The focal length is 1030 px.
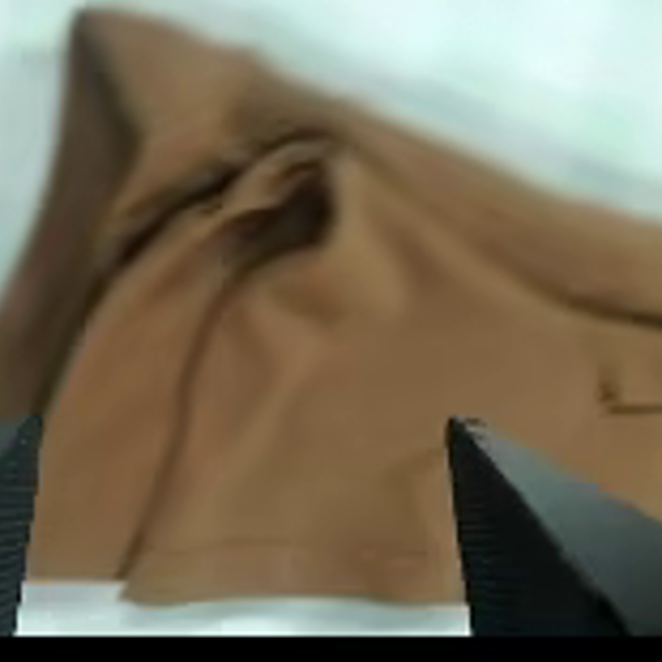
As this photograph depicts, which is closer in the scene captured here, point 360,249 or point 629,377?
point 360,249

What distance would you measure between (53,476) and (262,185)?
0.112 meters

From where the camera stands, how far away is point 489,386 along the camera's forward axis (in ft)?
1.336

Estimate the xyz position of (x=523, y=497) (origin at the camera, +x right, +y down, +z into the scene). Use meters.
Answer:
(0.018, 0.015, 0.097)

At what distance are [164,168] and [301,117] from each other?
0.053 m

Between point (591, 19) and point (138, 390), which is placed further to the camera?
point (591, 19)

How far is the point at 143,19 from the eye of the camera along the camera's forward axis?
30.5 centimetres

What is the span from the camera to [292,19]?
340 mm

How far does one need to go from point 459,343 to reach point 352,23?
0.126 m

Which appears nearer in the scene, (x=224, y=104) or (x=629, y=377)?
(x=224, y=104)

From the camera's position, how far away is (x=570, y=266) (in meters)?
0.419

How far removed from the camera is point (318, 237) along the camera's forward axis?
34.5cm

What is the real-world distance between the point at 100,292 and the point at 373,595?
166 millimetres

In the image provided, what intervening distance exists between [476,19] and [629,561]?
0.323m

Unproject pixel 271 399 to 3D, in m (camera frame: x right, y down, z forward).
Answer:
(-0.021, 0.023, 0.353)

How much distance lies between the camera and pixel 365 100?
1.184 feet

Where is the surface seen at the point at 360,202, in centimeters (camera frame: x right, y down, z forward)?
(1.0, -4.4, 35.2)

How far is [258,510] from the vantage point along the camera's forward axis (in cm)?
36.0

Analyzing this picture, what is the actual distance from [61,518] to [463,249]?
0.576 feet

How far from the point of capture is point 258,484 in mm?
359

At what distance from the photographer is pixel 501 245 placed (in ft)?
1.311
